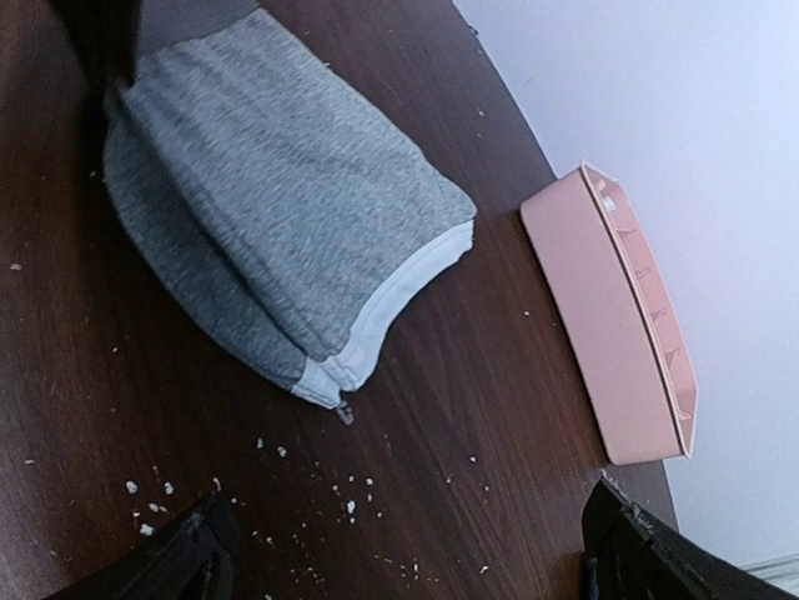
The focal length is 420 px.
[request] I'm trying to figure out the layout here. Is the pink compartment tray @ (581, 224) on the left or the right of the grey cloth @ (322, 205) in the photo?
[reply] Right
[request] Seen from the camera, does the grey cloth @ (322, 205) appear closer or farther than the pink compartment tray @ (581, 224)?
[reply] Closer
